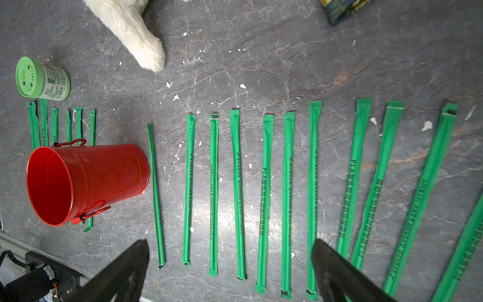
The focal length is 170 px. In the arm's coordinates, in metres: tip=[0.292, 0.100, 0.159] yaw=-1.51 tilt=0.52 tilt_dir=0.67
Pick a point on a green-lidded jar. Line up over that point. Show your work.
Green-lidded jar: at (42, 81)
Spot straight below the gripper: (266, 186)
Error right in the image ≈ -0.403 m
Error up in the image ≈ 0.158 m
Image right, in the arm's axes = (cos(yaw), sin(yaw)) = (cos(-1.51), sin(-1.51)) = (0.061, -0.998)
Image up, in the arm's axes = (-sin(yaw), cos(yaw)) = (0.998, 0.061)
Move = error right × image right + error up × image up = -0.403 × (0.061, -0.998) + 0.158 × (0.998, 0.061) = (0.133, 0.412) m
New position = tip + move = (0.292, 0.100) + (0.133, 0.412) = (0.425, 0.512) m
Distance to move = √(0.133² + 0.412²) = 0.433 m
Lined up to begin with (within 0.02 m)? 0.433 ≥ 0.02, so no
